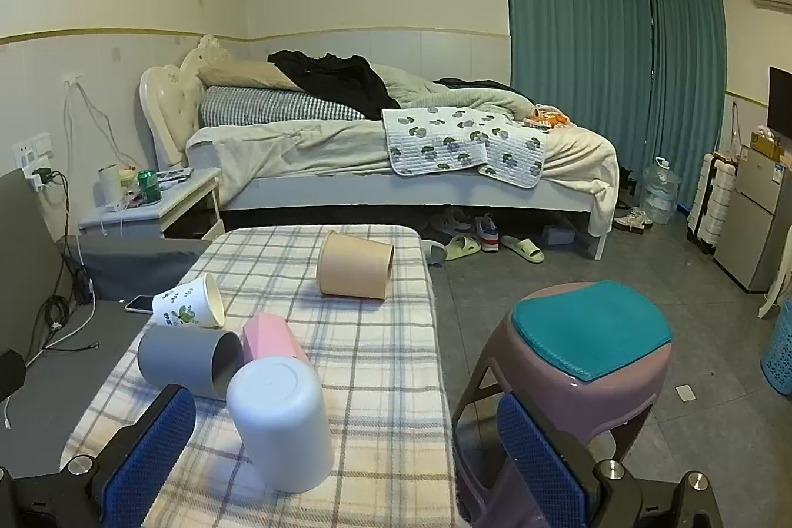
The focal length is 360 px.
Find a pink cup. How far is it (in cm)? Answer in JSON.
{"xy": [267, 336], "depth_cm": 34.4}
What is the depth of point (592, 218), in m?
1.350
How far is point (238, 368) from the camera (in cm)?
36.5
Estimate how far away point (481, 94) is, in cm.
153.9
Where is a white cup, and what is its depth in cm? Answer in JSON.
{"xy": [195, 301], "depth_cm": 40.7}
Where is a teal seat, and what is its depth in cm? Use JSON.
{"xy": [591, 331], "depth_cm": 45.5}
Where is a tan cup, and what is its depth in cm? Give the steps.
Pixel: (352, 264)
Opposite edges: (317, 261), (390, 273)
Span in pixels = sqrt((390 - 317)^2 + (273 - 261)^2) = 74 px
True span: about 9.0 cm
Depth = focal length * true span / span in pixels = 360 * 9.0 / 74 = 43.8 cm
